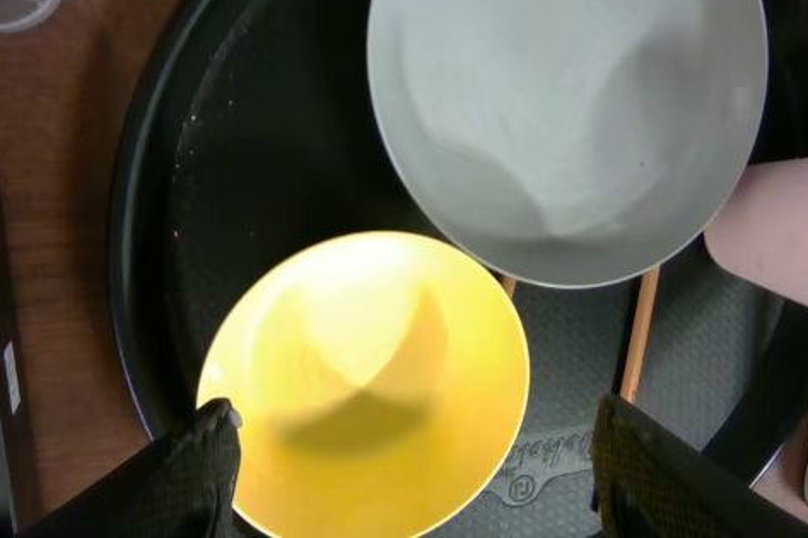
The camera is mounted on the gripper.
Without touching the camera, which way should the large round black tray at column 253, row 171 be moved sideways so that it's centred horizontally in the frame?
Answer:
Right.
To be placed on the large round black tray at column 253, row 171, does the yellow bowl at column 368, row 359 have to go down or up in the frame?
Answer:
Up.
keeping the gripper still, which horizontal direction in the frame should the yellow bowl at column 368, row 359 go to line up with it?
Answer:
Right.
